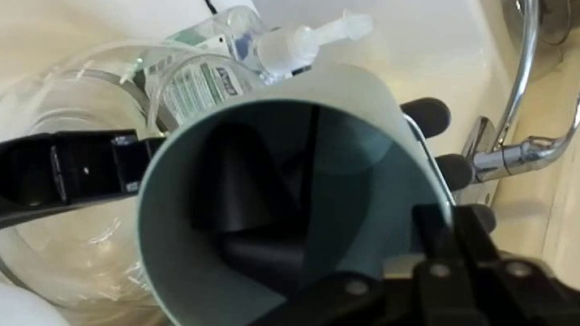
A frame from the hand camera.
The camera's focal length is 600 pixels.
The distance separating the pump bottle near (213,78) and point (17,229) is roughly 0.142 meters.
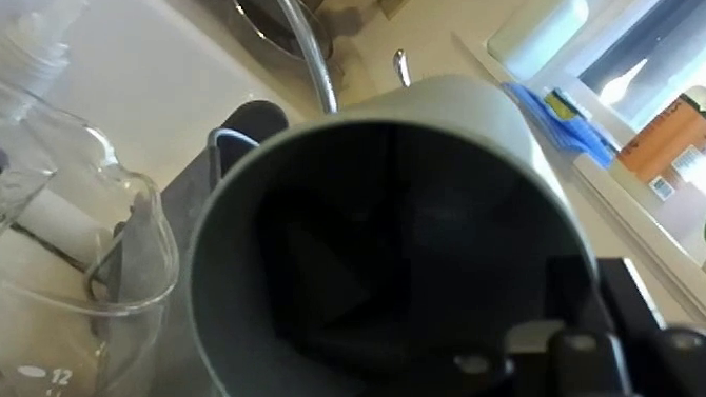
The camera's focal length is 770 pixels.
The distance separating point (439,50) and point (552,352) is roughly 1.074 meters.
